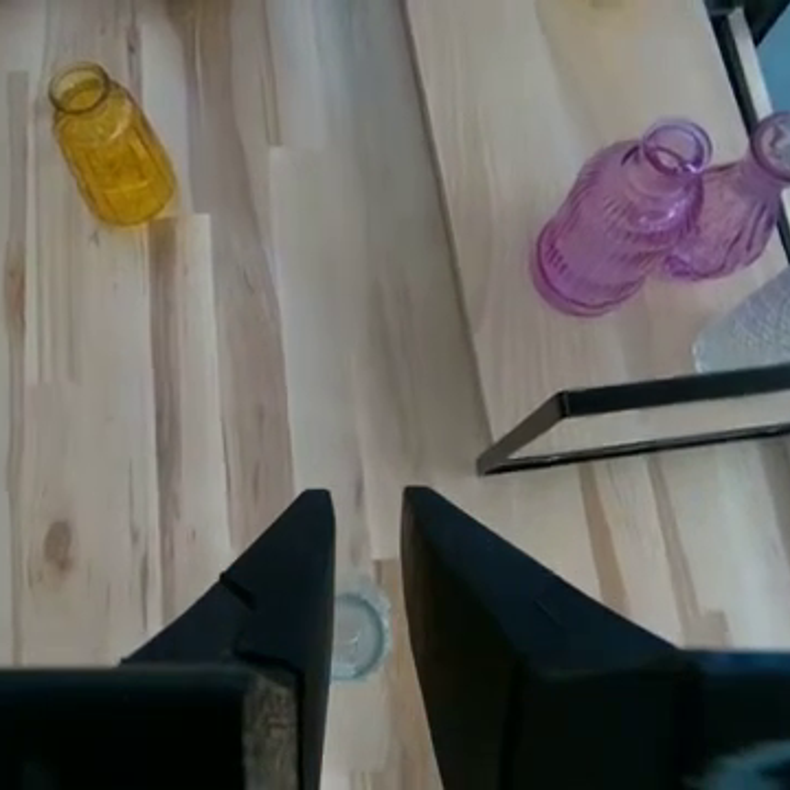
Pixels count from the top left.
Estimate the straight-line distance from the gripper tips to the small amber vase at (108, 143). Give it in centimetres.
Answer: approximately 38.6 centimetres
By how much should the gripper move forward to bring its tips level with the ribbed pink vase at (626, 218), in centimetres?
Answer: approximately 25.6 centimetres
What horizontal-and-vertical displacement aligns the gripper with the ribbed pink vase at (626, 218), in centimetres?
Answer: right by 14.6 centimetres, up by 1.5 centimetres
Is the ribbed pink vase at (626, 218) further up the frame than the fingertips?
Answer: yes
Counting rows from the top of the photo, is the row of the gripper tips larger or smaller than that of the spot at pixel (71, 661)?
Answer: smaller
